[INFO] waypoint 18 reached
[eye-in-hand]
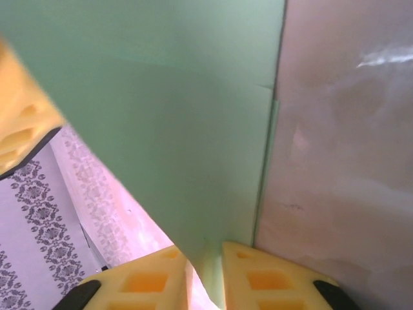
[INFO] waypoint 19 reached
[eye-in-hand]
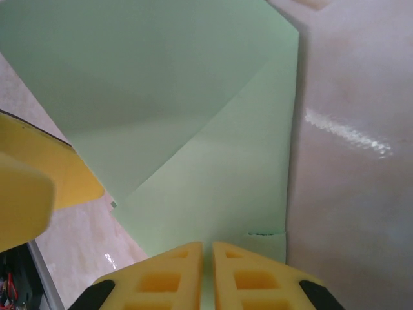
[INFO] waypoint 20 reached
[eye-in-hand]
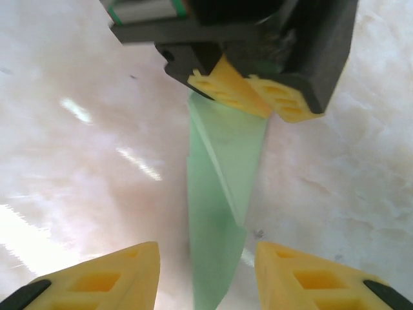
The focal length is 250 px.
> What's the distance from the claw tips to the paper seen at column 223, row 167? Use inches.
2.4
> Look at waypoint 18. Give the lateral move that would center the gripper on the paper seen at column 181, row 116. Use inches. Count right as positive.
-0.3
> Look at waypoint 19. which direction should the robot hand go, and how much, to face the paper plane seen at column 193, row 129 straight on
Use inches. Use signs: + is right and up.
[-0.2, +1.4]
